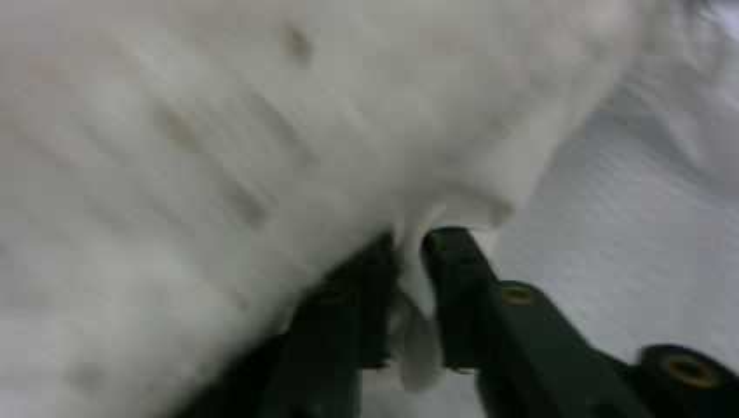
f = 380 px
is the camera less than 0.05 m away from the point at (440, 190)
No.

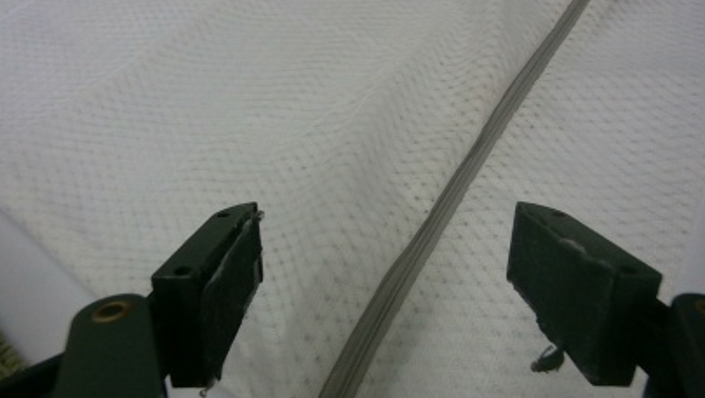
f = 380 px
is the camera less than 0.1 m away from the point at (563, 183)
No.

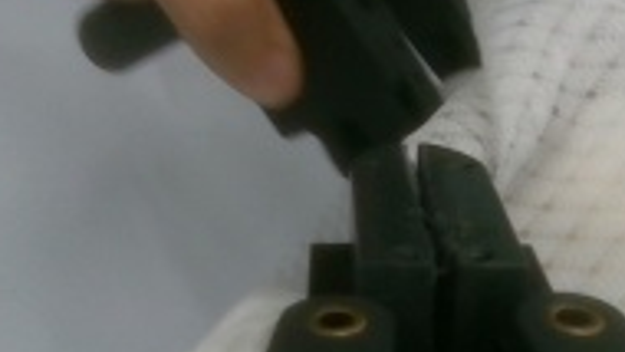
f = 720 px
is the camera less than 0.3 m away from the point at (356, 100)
Yes.

